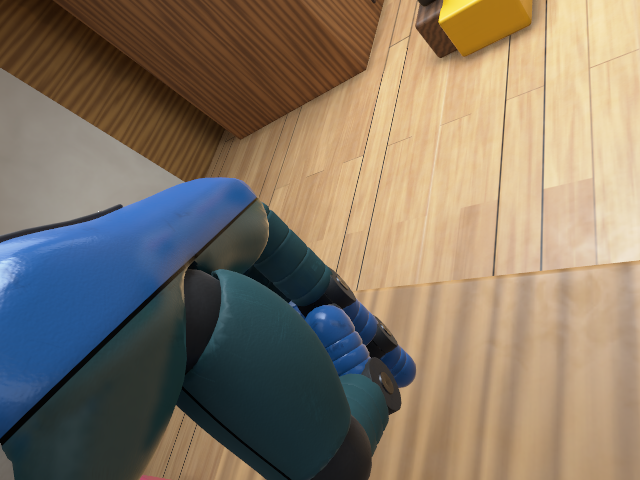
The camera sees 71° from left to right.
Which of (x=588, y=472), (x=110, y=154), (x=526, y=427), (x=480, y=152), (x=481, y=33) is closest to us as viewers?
(x=588, y=472)

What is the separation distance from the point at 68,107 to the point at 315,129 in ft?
5.54

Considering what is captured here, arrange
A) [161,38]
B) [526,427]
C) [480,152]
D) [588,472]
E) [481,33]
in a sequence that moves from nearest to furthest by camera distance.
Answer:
[588,472] < [526,427] < [480,152] < [481,33] < [161,38]

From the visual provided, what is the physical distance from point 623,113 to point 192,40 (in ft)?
7.47

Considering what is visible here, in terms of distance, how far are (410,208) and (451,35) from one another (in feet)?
2.54

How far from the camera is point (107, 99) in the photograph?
316.0 cm

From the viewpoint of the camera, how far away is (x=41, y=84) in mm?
2875

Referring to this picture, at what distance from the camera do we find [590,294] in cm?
43.9

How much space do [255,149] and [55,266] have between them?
10.431 ft

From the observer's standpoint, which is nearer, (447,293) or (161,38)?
(447,293)

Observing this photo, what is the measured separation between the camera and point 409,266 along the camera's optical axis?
1.63 m

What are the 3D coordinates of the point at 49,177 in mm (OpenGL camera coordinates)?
(-1707, 394, -2821)

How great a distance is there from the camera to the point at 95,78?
10.250 ft

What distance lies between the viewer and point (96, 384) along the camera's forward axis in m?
0.06

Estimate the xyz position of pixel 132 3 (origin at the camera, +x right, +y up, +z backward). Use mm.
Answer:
(-1056, 1332, -2518)

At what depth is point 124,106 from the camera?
3.24m

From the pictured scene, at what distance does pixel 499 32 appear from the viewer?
71.84 inches

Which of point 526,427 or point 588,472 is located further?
point 526,427

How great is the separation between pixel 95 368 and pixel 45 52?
141.21 inches

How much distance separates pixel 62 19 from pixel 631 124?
337.4cm

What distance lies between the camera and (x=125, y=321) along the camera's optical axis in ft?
0.22

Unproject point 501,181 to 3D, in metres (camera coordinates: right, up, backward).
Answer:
(0.616, 0.199, -1.518)

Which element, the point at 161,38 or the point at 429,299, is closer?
the point at 429,299
